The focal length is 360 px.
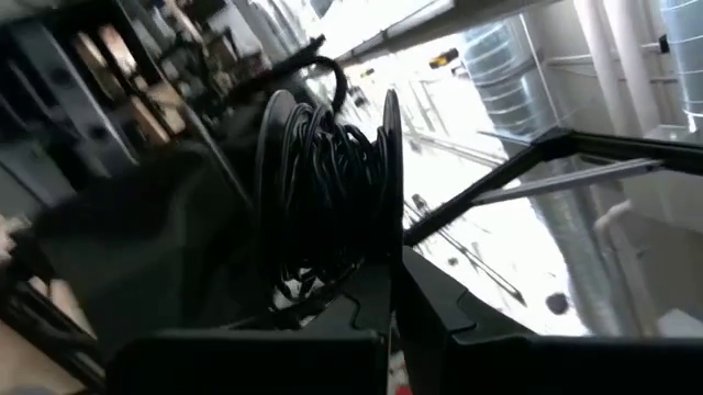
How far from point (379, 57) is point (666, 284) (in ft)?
9.22

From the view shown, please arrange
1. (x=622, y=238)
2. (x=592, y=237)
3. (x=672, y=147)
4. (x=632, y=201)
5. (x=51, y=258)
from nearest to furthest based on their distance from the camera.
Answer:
(x=51, y=258) → (x=672, y=147) → (x=632, y=201) → (x=622, y=238) → (x=592, y=237)

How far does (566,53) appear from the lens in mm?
2277

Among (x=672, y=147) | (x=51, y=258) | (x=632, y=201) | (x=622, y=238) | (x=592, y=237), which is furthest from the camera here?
(x=592, y=237)

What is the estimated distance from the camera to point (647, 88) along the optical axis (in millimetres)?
1822

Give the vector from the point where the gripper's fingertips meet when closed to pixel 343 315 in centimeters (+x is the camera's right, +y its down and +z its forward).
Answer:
(-1.2, 0.2, -4.6)

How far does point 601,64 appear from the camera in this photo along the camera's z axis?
6.299 ft

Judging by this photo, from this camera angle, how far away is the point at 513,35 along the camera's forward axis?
7.449 ft

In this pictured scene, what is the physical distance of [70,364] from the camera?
653 mm

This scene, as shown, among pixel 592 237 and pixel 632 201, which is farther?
pixel 592 237

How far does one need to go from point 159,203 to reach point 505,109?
275.1cm

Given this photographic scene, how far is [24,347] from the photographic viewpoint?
609mm

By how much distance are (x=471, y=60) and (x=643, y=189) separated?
1.32m

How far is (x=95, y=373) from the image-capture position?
0.68 m

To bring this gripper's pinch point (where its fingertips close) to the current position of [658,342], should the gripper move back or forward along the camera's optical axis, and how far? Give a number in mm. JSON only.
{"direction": "back", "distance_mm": 75}

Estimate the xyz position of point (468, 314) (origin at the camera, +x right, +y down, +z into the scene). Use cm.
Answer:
(2.1, 2.1, 6.4)

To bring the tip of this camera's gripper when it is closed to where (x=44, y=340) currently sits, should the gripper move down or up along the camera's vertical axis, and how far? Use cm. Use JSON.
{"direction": "down", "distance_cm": 23.3}

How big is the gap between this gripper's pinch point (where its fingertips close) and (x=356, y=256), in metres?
0.01

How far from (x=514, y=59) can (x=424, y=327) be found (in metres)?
2.66

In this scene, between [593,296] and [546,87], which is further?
[593,296]

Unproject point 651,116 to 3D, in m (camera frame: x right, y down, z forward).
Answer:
(1.587, -0.445, 1.872)

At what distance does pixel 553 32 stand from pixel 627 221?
50.09 inches

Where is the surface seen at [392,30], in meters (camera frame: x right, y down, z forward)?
(0.290, -1.270, 2.641)

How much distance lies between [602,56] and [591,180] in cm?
178.9

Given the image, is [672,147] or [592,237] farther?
[592,237]

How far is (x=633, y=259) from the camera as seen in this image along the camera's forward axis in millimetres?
2223

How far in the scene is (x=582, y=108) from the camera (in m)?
2.42
